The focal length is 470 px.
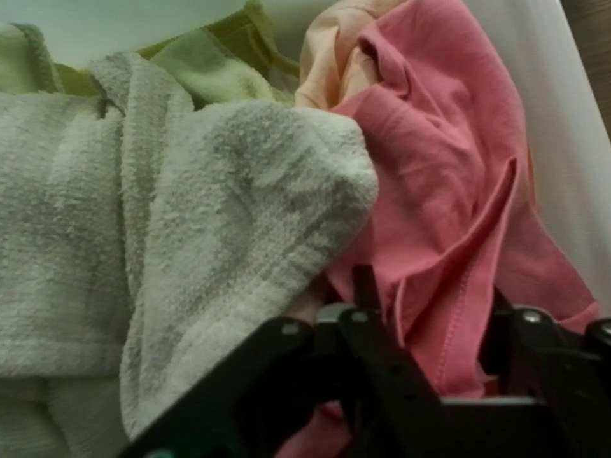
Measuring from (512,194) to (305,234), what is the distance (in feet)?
0.235

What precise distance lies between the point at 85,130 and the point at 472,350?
179 mm

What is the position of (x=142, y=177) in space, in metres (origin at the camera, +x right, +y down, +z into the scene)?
(-0.068, -0.021, 0.200)

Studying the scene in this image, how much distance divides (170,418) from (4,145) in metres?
0.147

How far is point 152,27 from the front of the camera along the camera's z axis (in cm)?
27.9

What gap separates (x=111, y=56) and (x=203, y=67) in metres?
0.045

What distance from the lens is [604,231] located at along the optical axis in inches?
6.88

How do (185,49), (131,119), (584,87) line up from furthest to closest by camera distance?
1. (185,49)
2. (131,119)
3. (584,87)

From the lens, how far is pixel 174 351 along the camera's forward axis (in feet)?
0.519

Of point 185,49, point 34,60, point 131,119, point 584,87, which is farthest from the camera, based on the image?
point 185,49

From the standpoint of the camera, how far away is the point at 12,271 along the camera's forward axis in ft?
0.574

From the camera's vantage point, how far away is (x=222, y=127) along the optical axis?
167mm

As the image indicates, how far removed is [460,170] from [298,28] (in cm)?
17.0

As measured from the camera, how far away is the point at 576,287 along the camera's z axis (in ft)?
0.518

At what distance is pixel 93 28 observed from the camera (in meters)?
0.272

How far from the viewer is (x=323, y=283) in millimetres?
165

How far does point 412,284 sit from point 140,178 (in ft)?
0.396

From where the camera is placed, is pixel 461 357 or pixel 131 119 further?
pixel 131 119

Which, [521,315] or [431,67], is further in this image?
[431,67]

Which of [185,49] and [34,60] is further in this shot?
[185,49]

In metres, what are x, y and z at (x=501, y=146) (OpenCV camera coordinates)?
(0.071, -0.030, 0.165)

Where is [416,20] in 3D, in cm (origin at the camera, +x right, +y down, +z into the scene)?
(4.6, -8.7, 19.2)

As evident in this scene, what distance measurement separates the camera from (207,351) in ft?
0.493
